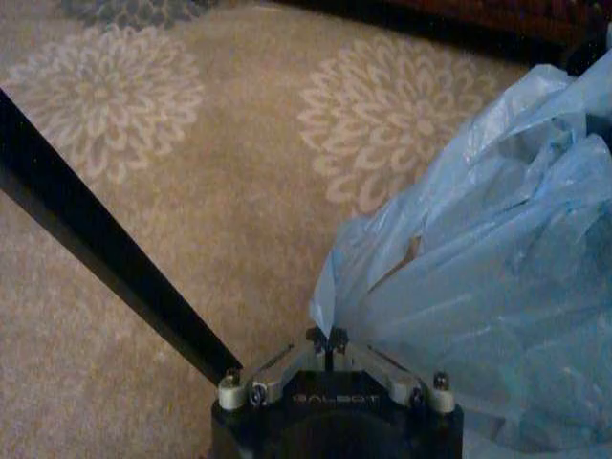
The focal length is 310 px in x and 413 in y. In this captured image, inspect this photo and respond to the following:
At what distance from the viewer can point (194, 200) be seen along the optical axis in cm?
43.8

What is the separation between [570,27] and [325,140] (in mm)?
464

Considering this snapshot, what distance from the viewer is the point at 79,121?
19.07 inches

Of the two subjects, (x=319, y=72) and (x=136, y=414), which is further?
(x=319, y=72)

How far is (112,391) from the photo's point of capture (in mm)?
312

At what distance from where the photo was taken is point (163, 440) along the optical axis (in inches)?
11.74

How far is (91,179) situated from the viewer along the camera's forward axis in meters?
0.44

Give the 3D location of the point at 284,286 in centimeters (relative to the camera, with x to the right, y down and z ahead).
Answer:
(-3.3, 5.0, 39.1)

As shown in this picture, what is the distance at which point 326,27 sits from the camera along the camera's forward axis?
2.200 ft

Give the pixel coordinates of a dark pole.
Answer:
(105, 259)

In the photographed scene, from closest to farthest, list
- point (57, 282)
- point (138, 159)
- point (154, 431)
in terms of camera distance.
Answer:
point (154, 431)
point (57, 282)
point (138, 159)

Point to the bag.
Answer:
(497, 288)

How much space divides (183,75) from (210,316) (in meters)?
0.37

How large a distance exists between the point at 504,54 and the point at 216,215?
0.67m

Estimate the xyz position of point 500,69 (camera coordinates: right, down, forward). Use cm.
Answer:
(40.2, -26.0, 65.7)

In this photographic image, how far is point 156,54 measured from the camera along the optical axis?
583 mm

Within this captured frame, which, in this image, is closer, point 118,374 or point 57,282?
point 118,374

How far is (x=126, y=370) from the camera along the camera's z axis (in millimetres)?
322

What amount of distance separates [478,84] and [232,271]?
558 millimetres
